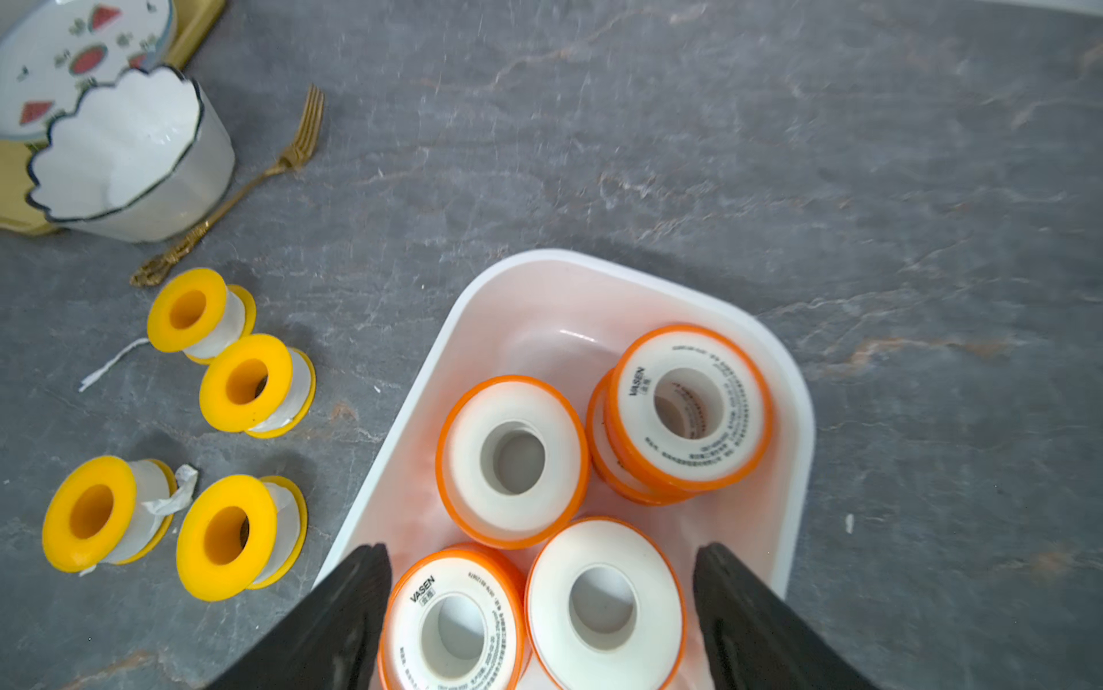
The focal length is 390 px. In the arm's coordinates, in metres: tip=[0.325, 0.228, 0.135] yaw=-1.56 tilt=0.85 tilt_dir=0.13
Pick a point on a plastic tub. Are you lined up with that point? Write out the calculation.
Plastic tub: at (553, 310)
Spot straight below the gripper: (568, 538)
Error right in the image ≈ -0.007 m
Error up in the image ≈ 0.110 m
Image right, in the arm's axes = (cos(yaw), sin(yaw)) = (cos(-1.56), sin(-1.56)) = (0.011, -1.000)
Image up, in the arm's axes = (-sin(yaw), cos(yaw)) = (1.000, 0.011)
Move = error right · image right + error up · image up = -0.007 · (0.011, -1.000) + 0.110 · (1.000, 0.011) = (0.110, 0.008) m
New position = tip + move = (0.325, 0.228) + (0.110, 0.008) = (0.435, 0.236) m
Length of the move = √(0.110² + 0.008²) = 0.110 m
Lined up (within 0.02 m)? 0.110 ≥ 0.02, so no
